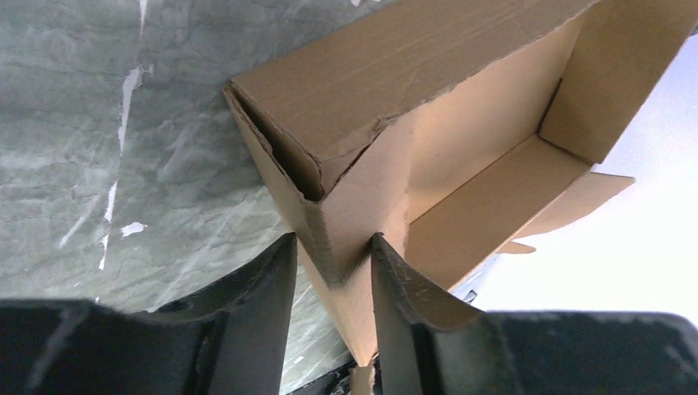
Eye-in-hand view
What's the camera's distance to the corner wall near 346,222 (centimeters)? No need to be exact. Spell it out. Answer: twelve centimetres
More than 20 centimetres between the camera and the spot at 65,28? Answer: no
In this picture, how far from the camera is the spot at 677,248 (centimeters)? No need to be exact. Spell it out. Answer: fifty centimetres
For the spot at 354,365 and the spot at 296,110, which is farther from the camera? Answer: the spot at 354,365
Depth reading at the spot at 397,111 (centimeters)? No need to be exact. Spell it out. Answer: ten centimetres
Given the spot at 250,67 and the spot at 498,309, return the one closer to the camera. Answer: the spot at 250,67
